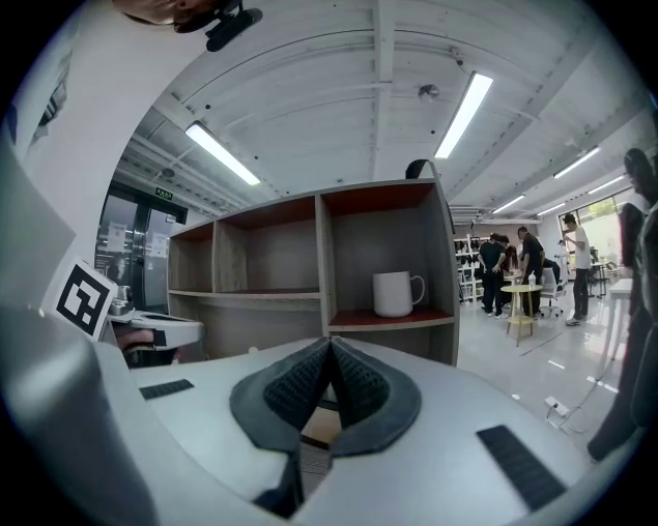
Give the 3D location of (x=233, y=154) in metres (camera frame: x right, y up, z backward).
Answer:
(-1.081, 1.218, -1.393)

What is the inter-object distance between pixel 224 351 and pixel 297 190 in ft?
10.338

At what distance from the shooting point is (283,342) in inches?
17.91

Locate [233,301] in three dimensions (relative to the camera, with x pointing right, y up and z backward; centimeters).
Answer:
(-33.2, -13.7, -49.1)

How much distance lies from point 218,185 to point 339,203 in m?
3.098

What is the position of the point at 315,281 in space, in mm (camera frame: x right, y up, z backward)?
(-38, -52, -440)

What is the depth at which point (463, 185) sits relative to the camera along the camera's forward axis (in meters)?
2.446

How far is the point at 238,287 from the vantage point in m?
0.453

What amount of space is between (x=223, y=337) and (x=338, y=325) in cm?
51.9

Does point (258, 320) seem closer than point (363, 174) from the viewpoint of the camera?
Yes

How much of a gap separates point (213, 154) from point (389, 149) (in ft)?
7.582

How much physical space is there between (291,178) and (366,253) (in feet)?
9.259

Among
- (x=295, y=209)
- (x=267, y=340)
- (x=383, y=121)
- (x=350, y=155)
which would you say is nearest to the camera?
(x=295, y=209)

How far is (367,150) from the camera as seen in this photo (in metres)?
2.021

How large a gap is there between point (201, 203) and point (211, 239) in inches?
134.74

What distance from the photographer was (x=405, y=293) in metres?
0.292

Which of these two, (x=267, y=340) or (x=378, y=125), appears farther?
(x=378, y=125)

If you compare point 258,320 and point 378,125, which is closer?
point 258,320

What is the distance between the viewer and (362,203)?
358 mm

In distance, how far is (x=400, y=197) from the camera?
0.326m

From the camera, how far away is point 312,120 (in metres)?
1.482

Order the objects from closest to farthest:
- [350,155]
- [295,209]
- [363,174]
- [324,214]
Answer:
[324,214], [295,209], [350,155], [363,174]

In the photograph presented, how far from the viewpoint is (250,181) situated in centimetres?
192.7
